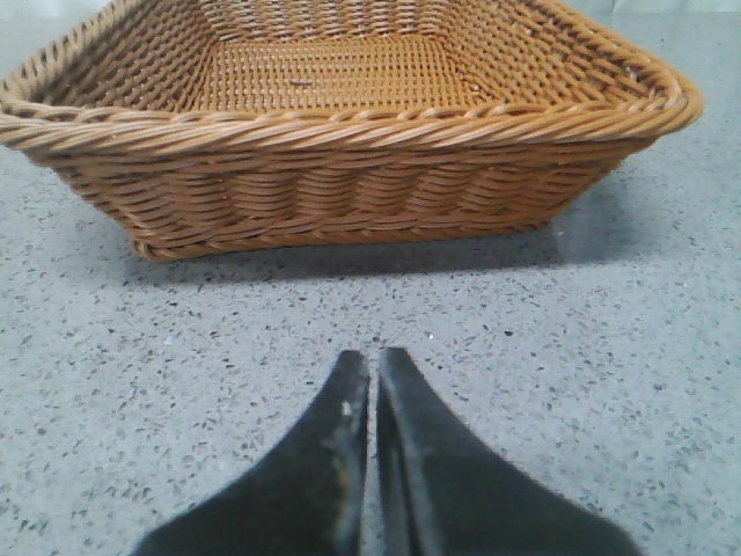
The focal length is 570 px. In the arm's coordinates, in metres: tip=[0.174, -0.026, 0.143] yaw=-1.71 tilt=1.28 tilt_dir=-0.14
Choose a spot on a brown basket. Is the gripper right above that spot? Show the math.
Brown basket: pixel (222, 124)
Going straight down, the gripper lands at: (362, 515)
Gap right in the picture ≈ -0.044 m
Gap up in the picture ≈ 0.086 m
Picture right, in the arm's axes = (cos(yaw), sin(yaw)) = (cos(-1.71), sin(-1.71)) = (-0.139, -0.990)
Picture up, in the arm's axes = (-sin(yaw), cos(yaw)) = (0.990, -0.139)
Move = gap right * picture right + gap up * picture up = -0.044 * (-0.139, -0.990) + 0.086 * (0.990, -0.139) = (0.091, 0.032) m
Goal = tip + move = (0.174, -0.026) + (0.091, 0.032) = (0.265, 0.006) m
Length of the move = sqrt(0.091^2 + 0.032^2) = 0.096 m
Lined up (within 0.02 m)? 0.096 >= 0.02, so no
